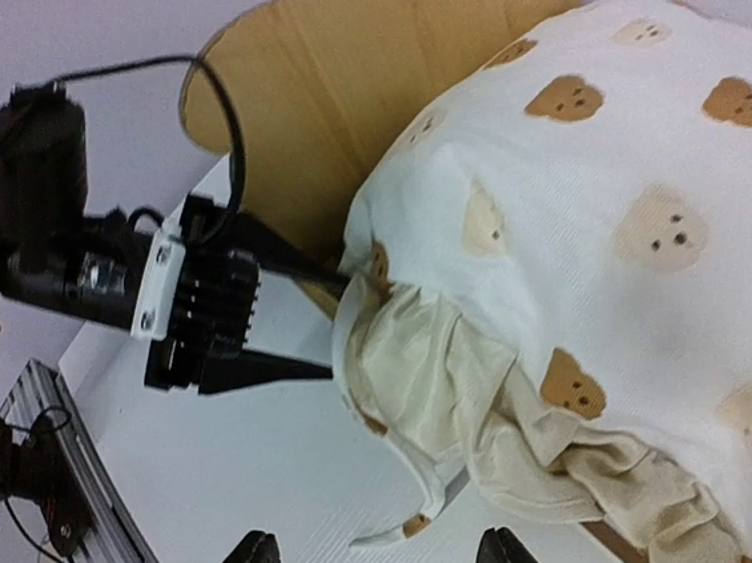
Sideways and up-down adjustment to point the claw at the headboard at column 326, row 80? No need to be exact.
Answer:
left 3 cm, up 11 cm
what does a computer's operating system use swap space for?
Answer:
extra memory on disk when ram runs low
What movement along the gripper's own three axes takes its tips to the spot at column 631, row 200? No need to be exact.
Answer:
right 10 cm, up 6 cm, forward 9 cm
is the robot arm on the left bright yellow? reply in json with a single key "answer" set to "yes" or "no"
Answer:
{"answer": "no"}
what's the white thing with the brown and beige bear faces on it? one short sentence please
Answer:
it's a piece of bedding, like a blanket or cover.
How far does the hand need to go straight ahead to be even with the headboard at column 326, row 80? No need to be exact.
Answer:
about 23 cm
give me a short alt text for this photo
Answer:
robot gripper holding the edge of bear-print bedding
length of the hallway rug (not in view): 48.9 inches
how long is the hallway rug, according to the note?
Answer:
48.9 inches
